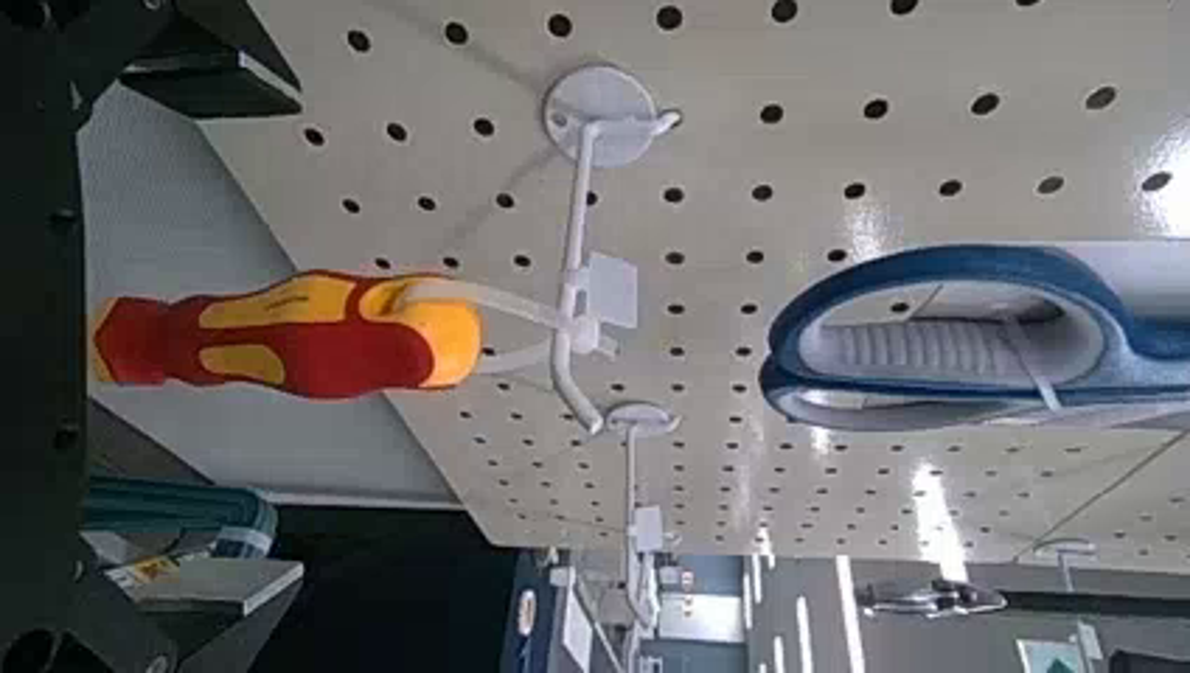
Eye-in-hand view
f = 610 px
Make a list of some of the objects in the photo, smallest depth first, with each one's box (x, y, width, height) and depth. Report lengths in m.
red and yellow screwdriver: [93, 272, 390, 126], 0.133 m
white metal display hook: [544, 67, 135, 368], 0.178 m
white pegboard: [208, 0, 982, 561], 0.181 m

